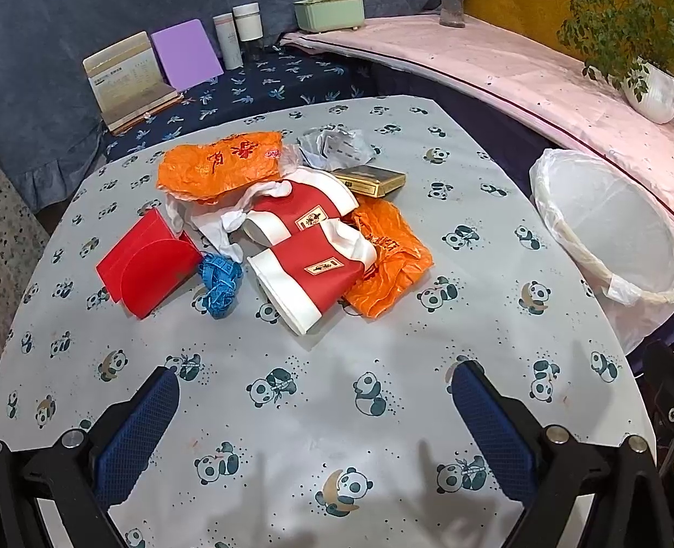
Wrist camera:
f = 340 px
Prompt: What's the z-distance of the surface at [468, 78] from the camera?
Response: around 50 cm

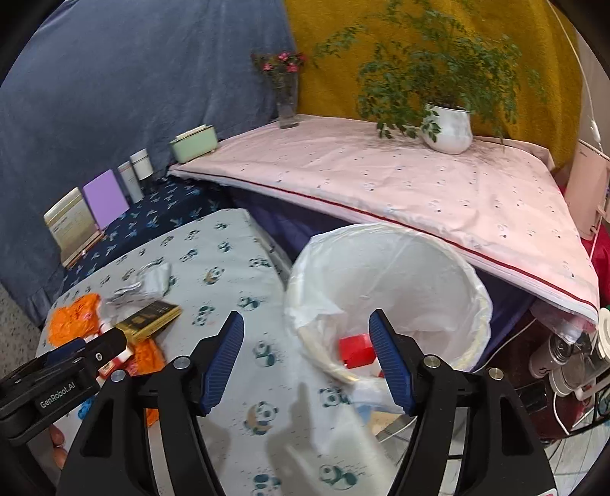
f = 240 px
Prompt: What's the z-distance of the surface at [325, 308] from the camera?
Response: around 32 cm

